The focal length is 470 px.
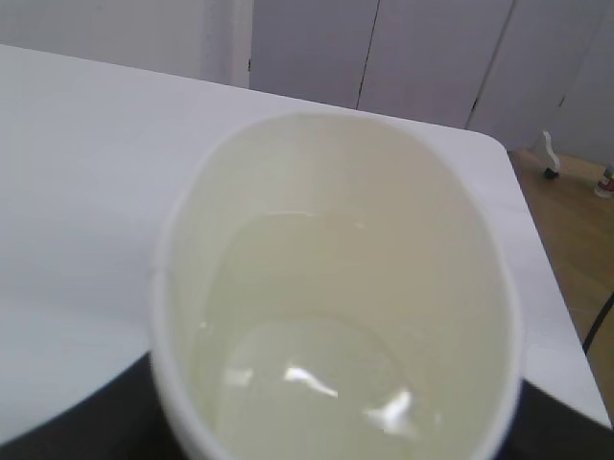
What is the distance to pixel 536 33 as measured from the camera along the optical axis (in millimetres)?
1463

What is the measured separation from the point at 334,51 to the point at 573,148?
102.4 cm

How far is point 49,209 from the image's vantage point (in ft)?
1.031

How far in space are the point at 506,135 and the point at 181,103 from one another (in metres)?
1.517

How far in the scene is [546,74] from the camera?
1572 millimetres

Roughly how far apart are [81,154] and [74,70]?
0.536 ft

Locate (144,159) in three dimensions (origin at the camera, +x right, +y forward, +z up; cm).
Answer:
(-12.9, 37.7, 4.4)

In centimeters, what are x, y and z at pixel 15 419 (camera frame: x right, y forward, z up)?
(-12.6, 20.5, -8.9)

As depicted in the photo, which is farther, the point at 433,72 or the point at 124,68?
the point at 433,72

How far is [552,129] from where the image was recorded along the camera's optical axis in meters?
1.735

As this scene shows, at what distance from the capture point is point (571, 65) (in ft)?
5.137

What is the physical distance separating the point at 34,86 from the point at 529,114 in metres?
1.624

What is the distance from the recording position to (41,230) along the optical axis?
11.74 inches

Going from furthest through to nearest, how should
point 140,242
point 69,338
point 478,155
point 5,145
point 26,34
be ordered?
point 26,34, point 478,155, point 5,145, point 140,242, point 69,338

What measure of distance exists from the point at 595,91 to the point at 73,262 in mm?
1827

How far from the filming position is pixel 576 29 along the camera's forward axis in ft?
4.850

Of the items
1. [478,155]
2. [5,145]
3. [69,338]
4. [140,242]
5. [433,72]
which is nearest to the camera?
[69,338]

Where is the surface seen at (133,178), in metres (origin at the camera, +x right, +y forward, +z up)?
(-0.130, 0.355, 0.027)

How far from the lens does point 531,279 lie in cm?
32.1

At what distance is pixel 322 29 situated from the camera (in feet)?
4.491

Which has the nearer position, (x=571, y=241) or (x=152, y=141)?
(x=152, y=141)

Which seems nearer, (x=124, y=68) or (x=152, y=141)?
(x=152, y=141)

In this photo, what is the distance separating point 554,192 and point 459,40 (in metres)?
0.683
